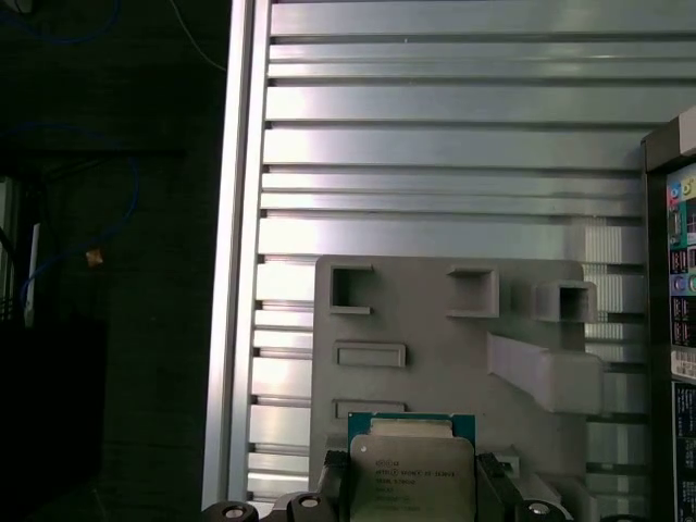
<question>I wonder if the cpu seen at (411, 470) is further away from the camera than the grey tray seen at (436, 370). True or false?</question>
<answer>False.</answer>
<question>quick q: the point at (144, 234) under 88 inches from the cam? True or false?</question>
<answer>True.</answer>
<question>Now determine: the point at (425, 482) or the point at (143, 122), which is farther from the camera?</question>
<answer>point at (143, 122)</answer>
